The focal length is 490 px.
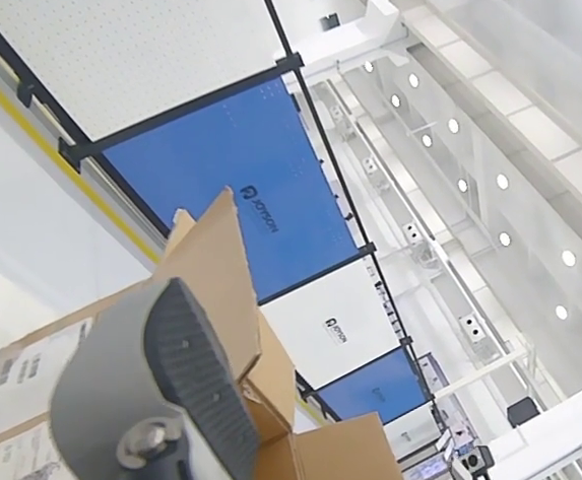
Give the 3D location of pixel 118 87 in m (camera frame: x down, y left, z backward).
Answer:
(-0.681, 0.756, -2.539)

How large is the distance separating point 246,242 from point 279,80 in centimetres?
108.3

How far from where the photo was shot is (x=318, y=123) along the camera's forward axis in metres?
2.912

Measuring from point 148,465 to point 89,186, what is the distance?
2.856 meters

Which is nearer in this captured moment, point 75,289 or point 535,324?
point 75,289

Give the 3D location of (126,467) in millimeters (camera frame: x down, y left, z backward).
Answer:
(36, 26, -81)

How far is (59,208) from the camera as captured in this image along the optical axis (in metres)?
2.398

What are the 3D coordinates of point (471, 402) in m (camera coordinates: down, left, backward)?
(2.264, -2.443, -6.259)

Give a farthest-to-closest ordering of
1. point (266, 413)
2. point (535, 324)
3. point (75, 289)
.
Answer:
point (535, 324) → point (75, 289) → point (266, 413)

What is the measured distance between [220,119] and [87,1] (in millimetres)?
718

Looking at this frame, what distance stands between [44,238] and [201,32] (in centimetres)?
111.5

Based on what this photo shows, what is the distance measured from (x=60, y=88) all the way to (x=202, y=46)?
0.634 metres

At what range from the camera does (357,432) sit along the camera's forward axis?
63.0 cm

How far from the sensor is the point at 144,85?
8.404ft

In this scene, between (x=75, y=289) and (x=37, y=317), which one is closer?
(x=37, y=317)

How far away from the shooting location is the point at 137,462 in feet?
0.267

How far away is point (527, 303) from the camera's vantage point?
21.842 ft

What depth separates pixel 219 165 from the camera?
2921 millimetres

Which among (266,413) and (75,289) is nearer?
(266,413)

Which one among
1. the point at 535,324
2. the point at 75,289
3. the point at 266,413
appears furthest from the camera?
the point at 535,324

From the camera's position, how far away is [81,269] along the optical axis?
232.1 centimetres

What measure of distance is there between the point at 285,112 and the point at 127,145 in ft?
2.613

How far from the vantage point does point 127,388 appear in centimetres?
9.1
